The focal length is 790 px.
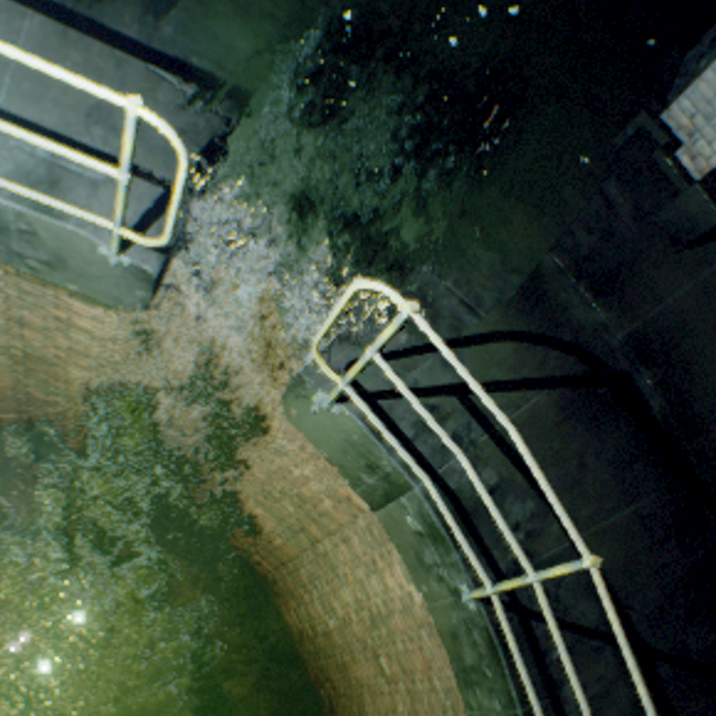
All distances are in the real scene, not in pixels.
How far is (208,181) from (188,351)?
4.66 feet

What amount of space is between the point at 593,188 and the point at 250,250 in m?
2.70

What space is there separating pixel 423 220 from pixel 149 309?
6.42 ft

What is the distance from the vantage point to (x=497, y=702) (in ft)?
14.8

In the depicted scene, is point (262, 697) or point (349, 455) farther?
point (262, 697)

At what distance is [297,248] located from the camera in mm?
5431

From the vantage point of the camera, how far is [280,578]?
8.66 m

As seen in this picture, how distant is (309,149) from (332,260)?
772 mm

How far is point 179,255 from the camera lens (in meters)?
5.26

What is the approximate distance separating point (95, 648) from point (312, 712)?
19.9 feet

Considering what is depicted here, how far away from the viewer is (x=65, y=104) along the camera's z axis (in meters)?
4.89

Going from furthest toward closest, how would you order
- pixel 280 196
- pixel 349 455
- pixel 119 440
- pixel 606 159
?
pixel 119 440
pixel 606 159
pixel 280 196
pixel 349 455

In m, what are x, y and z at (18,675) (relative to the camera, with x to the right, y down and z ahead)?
(-5.60, 5.38, 13.37)

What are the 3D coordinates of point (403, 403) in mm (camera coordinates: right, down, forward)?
(302, 305, 4849)

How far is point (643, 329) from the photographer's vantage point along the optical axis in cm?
560

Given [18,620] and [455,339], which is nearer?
[455,339]

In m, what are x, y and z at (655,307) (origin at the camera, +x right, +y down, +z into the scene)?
(2.21, -0.35, 5.71)

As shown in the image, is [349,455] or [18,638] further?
[18,638]

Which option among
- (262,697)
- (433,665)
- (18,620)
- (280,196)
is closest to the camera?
(280,196)

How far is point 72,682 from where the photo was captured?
13531mm

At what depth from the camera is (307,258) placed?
17.8 feet

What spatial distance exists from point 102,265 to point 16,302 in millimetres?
1789

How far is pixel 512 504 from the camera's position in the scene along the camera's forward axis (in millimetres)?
4819
